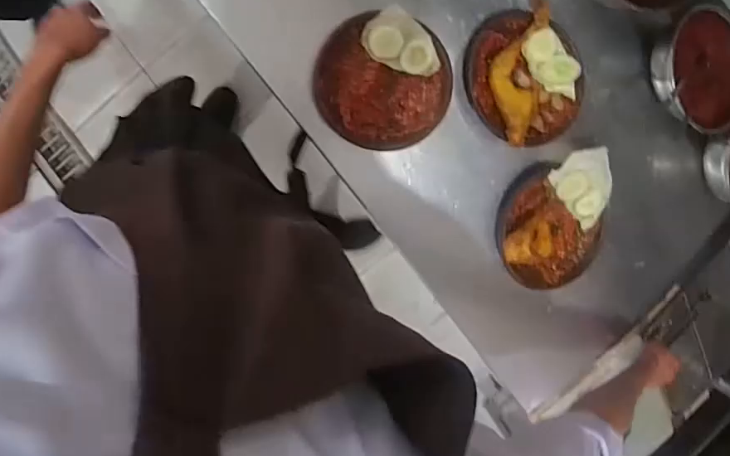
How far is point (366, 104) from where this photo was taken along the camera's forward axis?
0.64 meters

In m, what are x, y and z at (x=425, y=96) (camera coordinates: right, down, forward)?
(0.080, -0.167, 0.640)

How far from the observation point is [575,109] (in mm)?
681

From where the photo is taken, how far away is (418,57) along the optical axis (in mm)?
613

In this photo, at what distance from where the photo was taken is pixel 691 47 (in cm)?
61.6

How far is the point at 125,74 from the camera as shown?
4.506ft

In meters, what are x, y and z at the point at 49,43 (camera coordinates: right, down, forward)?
(-0.316, -0.179, 0.417)

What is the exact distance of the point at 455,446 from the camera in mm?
247

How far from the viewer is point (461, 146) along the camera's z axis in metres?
0.69

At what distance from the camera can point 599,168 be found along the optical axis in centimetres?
68.4

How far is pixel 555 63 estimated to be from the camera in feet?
2.13
